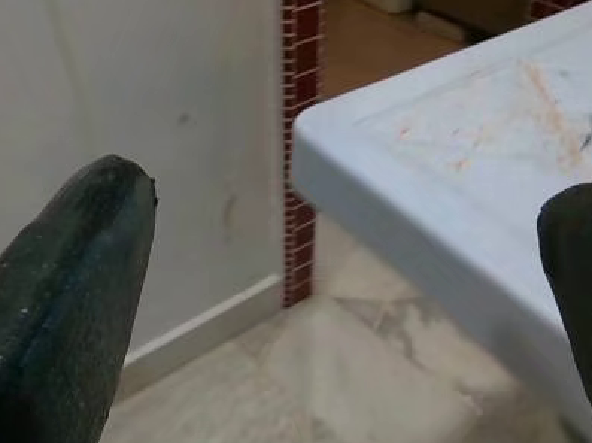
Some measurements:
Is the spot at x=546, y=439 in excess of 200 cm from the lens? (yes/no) no
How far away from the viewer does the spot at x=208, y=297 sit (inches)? I'd say 40.8 in.
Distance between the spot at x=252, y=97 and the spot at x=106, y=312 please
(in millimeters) Somewhere around 818 mm.
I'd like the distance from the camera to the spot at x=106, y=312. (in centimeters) The spot at x=106, y=312 sits about 7.9 cm away.
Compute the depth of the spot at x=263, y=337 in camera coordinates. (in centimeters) About 112.7 cm.
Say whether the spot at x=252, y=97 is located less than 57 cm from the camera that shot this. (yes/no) no
